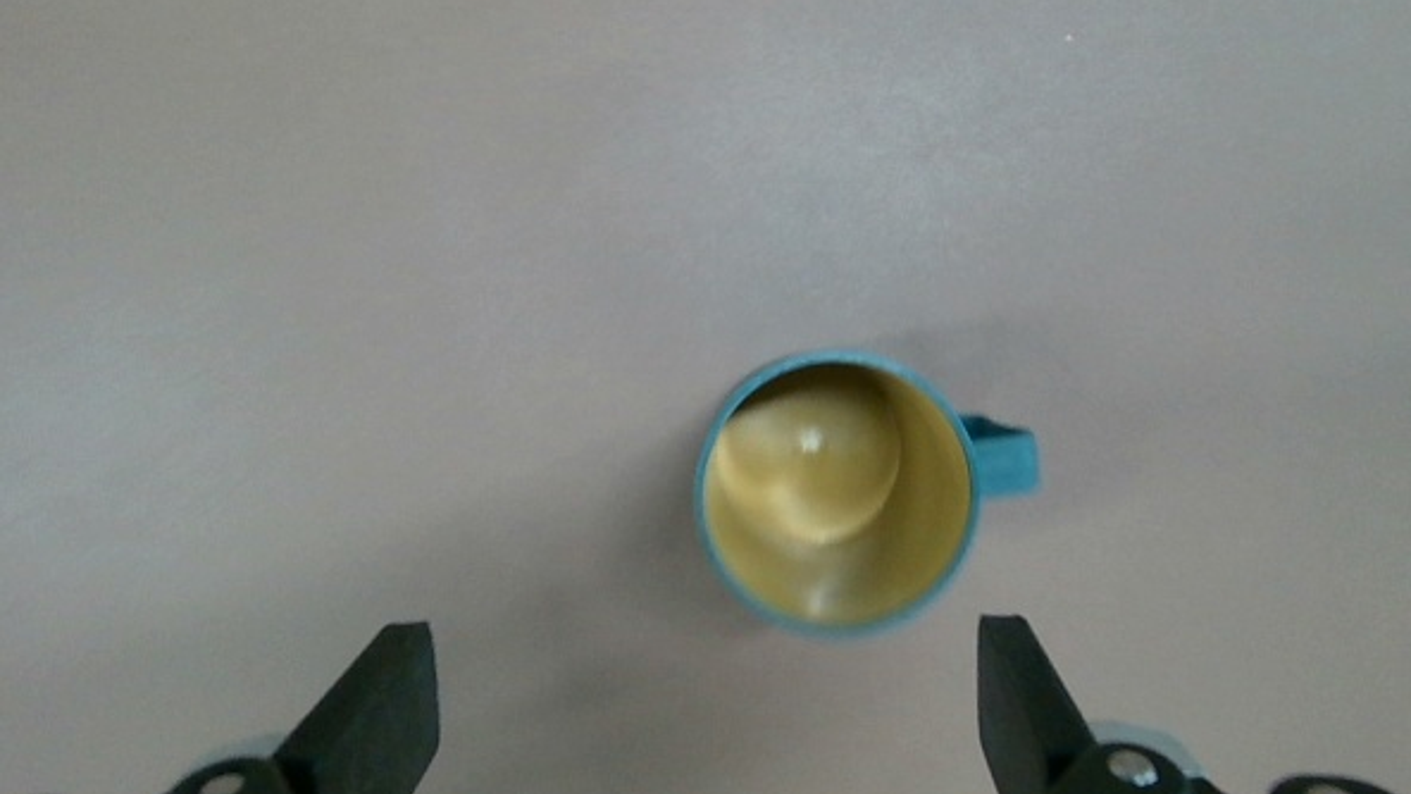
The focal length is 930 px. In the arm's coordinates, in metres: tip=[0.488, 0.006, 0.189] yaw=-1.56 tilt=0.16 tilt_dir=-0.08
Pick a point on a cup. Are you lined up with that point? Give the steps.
Cup: at (844, 480)
Where the gripper would land: (729, 477)
Offset right in the picture ≈ 0.044 m
Offset up in the picture ≈ -0.001 m
Picture right, in the arm's axes = (cos(yaw), sin(yaw)) = (cos(-1.56), sin(-1.56)) = (0.011, -1.000)
Picture up, in the arm's axes = (-sin(yaw), cos(yaw)) = (1.000, 0.011)
Move = offset right × picture right + offset up × picture up = 0.044 × (0.011, -1.000) + (-0.001) × (1.000, 0.011) = (-0.001, -0.044) m
Goal = tip + move = (0.488, 0.006) + (-0.001, -0.044) = (0.487, -0.038) m
Length of the move = √((-0.001)² + (-0.044)²) = 0.044 m
Lined up (within 0.02 m)? 0.044 ≥ 0.02, so no
